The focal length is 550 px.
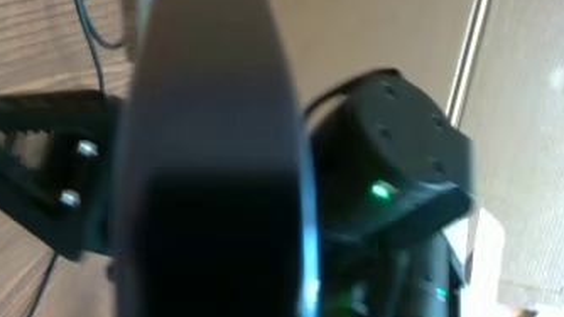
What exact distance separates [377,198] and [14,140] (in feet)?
0.49

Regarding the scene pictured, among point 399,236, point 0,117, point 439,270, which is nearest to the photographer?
point 0,117

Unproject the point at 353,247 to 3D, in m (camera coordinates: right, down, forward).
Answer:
(0.035, 0.044, 0.279)

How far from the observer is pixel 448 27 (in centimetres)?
98.2

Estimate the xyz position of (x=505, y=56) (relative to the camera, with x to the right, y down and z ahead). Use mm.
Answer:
(380, -176, 986)

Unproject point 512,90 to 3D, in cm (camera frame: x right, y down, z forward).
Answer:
(39.6, -11.9, 100.1)

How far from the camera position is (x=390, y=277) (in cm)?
28.4

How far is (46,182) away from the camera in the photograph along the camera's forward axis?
0.682 ft

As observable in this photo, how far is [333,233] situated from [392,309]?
0.06 metres

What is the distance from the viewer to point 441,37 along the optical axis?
0.99 m

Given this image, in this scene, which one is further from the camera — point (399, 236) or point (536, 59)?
point (536, 59)

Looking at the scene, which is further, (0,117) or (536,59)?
(536,59)

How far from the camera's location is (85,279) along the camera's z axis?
1.925ft

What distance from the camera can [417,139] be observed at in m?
0.24

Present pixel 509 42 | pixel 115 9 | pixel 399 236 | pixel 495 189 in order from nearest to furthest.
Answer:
1. pixel 399 236
2. pixel 115 9
3. pixel 509 42
4. pixel 495 189

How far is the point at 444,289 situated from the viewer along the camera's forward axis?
0.32 meters

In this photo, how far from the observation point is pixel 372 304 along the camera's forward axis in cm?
28.0

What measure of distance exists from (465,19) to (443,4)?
45 mm

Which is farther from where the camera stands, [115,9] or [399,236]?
[115,9]

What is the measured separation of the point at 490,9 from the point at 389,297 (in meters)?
0.81

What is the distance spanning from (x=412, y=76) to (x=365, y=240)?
789mm

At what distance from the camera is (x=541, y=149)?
1.03m

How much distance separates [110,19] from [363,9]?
570 millimetres
